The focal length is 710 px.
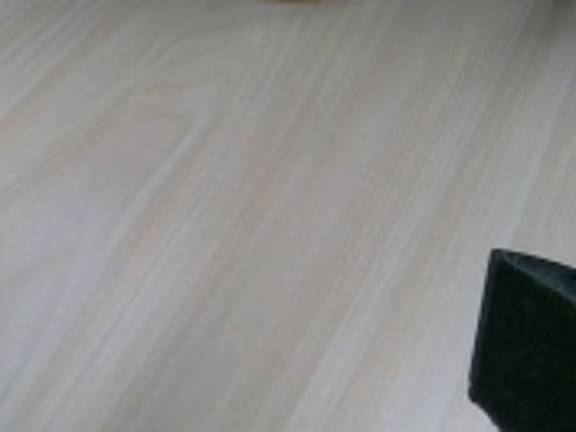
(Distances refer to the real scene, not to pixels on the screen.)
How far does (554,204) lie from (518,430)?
0.21 m

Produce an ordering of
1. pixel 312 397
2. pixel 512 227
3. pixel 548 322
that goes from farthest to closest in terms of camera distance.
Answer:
1. pixel 512 227
2. pixel 312 397
3. pixel 548 322

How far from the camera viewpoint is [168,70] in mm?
290

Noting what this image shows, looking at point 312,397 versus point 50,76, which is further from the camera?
point 50,76

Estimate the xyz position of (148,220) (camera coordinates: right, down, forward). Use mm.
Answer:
(-49, 2, 246)

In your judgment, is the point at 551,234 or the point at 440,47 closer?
the point at 551,234

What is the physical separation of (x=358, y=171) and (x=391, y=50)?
7.3 cm

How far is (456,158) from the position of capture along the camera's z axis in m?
0.30

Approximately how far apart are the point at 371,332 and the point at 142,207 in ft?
0.29

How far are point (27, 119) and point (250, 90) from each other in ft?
0.29

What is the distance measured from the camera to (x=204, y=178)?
0.26m

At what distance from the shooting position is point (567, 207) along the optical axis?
293 millimetres

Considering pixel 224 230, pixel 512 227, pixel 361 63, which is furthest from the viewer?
pixel 361 63

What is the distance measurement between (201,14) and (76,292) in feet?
0.48

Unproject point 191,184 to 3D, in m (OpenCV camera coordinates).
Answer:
(-0.036, -0.011, 0.259)

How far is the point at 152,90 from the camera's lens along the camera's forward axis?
0.28 m

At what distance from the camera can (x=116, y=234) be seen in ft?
0.79

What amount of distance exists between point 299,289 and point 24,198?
0.10 meters

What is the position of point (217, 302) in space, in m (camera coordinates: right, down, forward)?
(-0.024, 0.029, 0.234)

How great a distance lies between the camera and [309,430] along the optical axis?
21.7 centimetres

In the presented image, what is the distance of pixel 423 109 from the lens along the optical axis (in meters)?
0.31

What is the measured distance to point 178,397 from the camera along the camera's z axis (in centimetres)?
21.2
